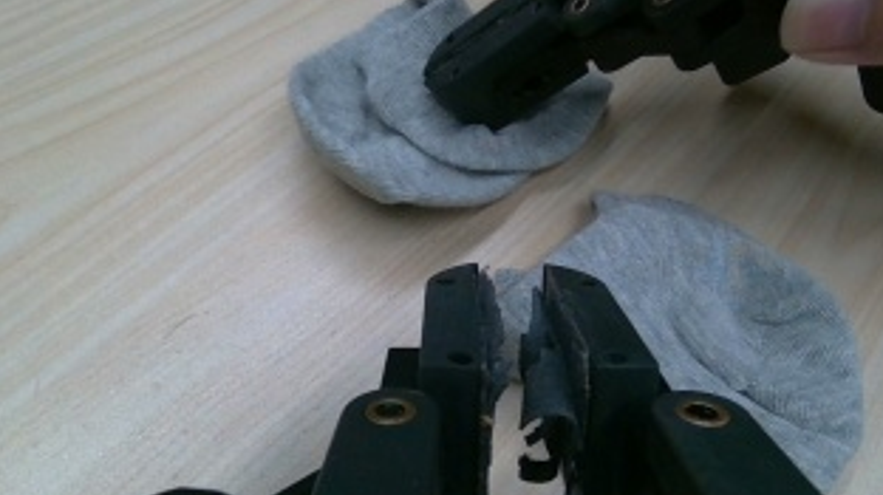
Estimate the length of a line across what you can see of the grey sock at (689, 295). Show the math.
Real size ~ 7.4 cm
Endpoints: (589, 227), (862, 414)
Apparent size = sqrt((862 - 589)**2 + (414 - 227)**2) = 331 px
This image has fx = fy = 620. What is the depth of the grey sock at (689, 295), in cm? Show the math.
Depth = focal length * real size / apparent size = 620 * 7.4 / 331 = 13.9 cm
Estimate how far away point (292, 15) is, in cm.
21.3
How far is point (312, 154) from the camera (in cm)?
18.0
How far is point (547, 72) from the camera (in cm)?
16.0
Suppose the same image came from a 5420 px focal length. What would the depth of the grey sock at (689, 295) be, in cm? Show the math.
Depth = focal length * real size / apparent size = 5420 * 7.4 / 331 = 121.2 cm
